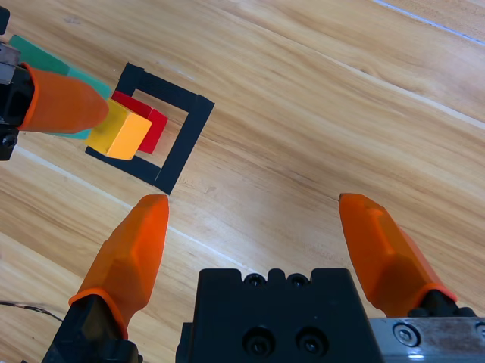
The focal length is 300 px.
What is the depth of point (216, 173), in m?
0.294
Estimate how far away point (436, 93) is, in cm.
27.3
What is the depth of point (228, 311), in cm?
7.1
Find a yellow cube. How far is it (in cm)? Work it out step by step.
Location: (117, 138)
Edges: (105, 155), (129, 111)
Apparent size = sqrt((129 - 105)^2 + (155 - 111)^2) = 50 px
Physical size: about 3.9 cm
Depth = focal length * physical size / apparent size = 300 * 3.9 / 50 = 23.4 cm
